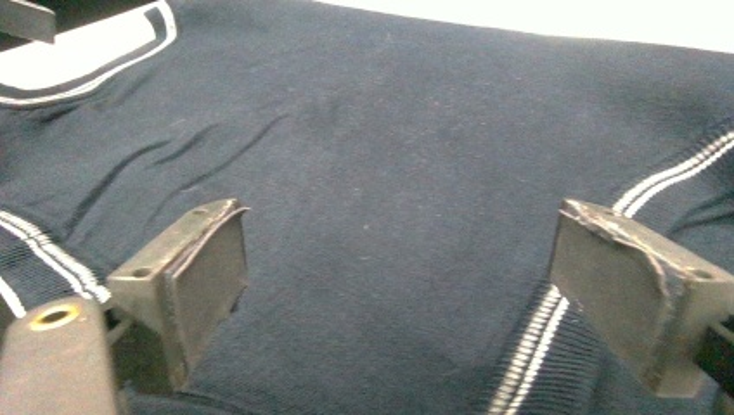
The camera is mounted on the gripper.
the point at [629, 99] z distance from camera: 8.1 in
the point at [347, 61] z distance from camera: 11.6 in
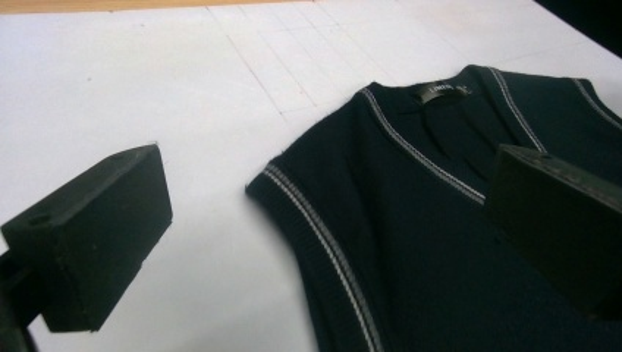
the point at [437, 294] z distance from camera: 6.5 in
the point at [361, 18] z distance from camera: 13.7 in
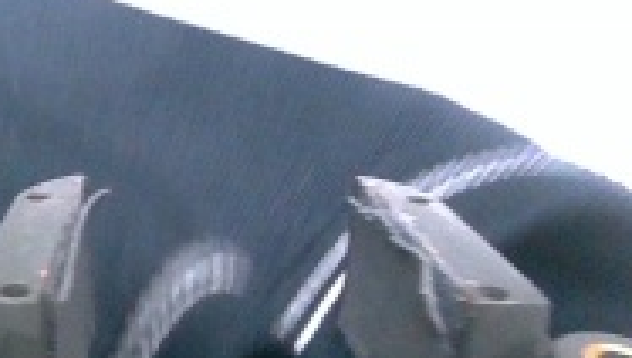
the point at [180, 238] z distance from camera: 6.8 in
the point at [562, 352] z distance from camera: 3.1 in
